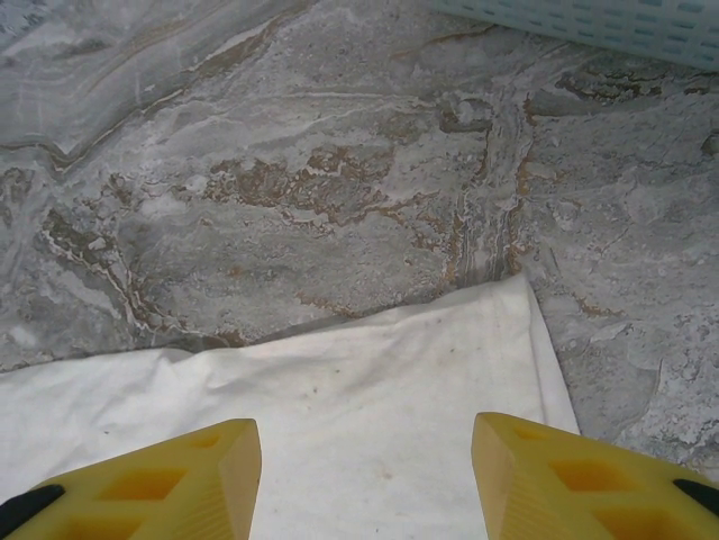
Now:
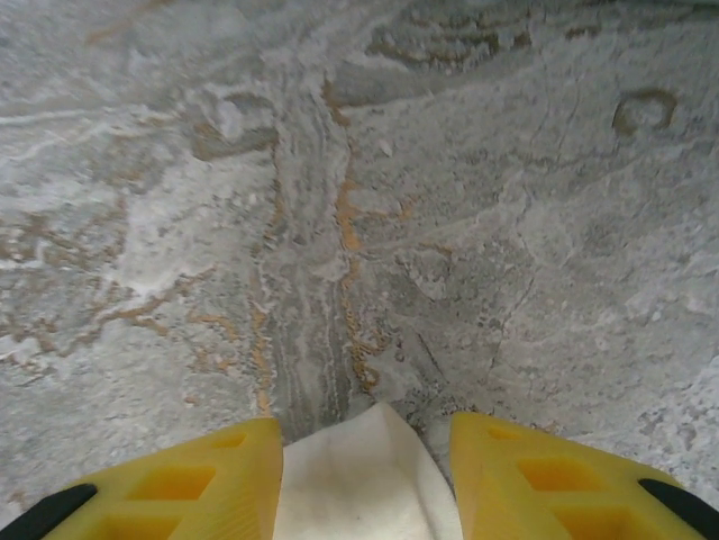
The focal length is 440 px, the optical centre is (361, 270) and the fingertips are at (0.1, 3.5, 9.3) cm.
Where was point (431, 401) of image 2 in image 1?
[549, 285]
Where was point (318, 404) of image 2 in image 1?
[482, 275]
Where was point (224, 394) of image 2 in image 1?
[428, 261]
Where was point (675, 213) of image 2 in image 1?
out of view
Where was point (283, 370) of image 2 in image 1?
[466, 254]
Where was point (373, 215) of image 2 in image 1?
[539, 178]
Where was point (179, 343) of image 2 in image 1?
[408, 229]
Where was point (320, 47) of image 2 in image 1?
[528, 79]
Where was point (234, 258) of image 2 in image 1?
[451, 188]
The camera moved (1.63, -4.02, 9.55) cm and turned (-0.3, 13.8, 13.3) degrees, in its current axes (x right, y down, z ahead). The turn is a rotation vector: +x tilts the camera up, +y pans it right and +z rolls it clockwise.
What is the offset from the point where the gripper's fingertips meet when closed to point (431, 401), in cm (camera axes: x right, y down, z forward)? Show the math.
Match in image 1: (549, 285)
Lens distortion: small
Without the rotation = (549, 285) rotated by (0.3, -13.8, -13.3) degrees = (432, 253)
Parallax in y = 253 - 401 = -148 px
Pixels from centre = 253 - 270 = -17 px
Depth = (focal length · move down - pixels from centre · move ahead) / parallax = (440 · (-4.02) - (-17) · 9.55) / (-148) = (-1768.8 - (-162.35)) / (-148) = -1606.45 / (-148) = 10.9 cm
Right of the camera = (x - centre x) · depth / focal length = (431 - 361) · 10.9 / 440 = 1.7 cm
Down from the camera = (y - centre y) · depth / focal length = (401 - 270) · 10.9 / 440 = 3.2 cm
From the fingertips = (right, down, depth) - fingertips = (1.7, 3.2, 10.9) - (0.1, 3.5, 9.3) = (1.6, -0.3, 1.6) cm
Would the fingertips close on that exact spot? no
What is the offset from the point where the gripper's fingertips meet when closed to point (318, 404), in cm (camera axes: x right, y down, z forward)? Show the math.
Match in image 1: (482, 275)
Lens distortion: small
Without the rotation = (482, 275) rotated by (0.3, -13.8, -13.3) degrees = (372, 258)
Parallax in y = 258 - 404 = -146 px
Pixels from centre = 258 - 270 = -12 px
Depth = (focal length · move down - pixels from centre · move ahead) / parallax = (440 · (-4.02) - (-12) · 9.55) / (-146) = (-1768.8 - (-114.6)) / (-146) = -1654.2 / (-146) = 11.3 cm
Right of the camera = (x - centre x) · depth / focal length = (318 - 361) · 11.3 / 440 = -1.1 cm
Down from the camera = (y - centre y) · depth / focal length = (404 - 270) · 11.3 / 440 = 3.4 cm
From the fingertips = (right, down, depth) - fingertips = (-1.1, 3.4, 11.3) - (0.1, 3.5, 9.3) = (-1.2, -0.1, 2.0) cm
Would the fingertips close on that exact spot? no
